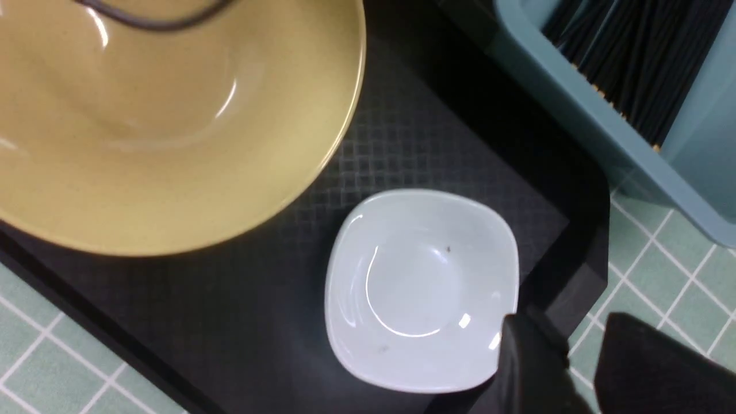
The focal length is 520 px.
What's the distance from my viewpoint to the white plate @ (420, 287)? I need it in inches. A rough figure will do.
14 inches
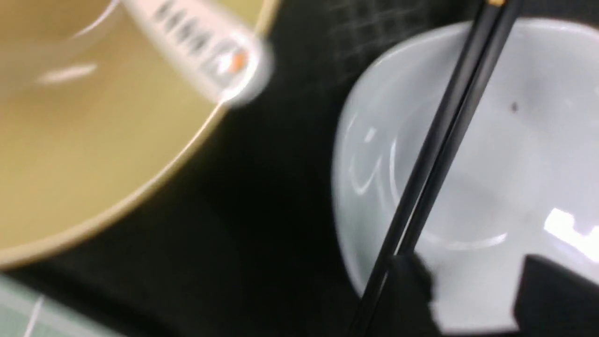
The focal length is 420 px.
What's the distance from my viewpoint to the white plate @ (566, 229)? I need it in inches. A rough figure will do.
8 inches
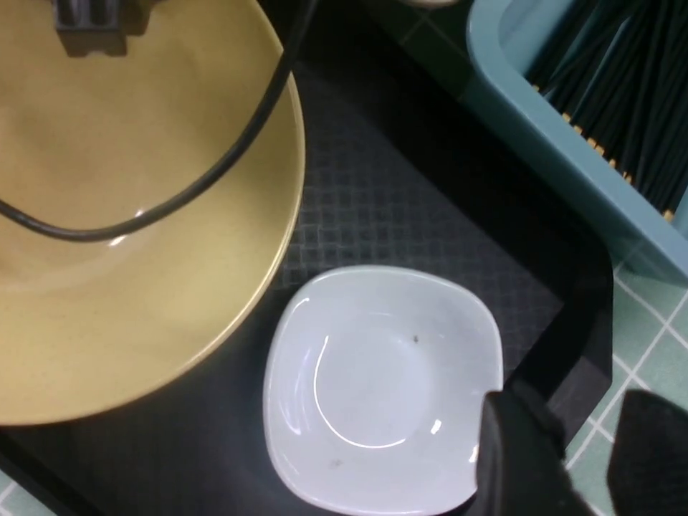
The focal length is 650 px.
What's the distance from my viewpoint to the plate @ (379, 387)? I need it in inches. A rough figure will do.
14 inches
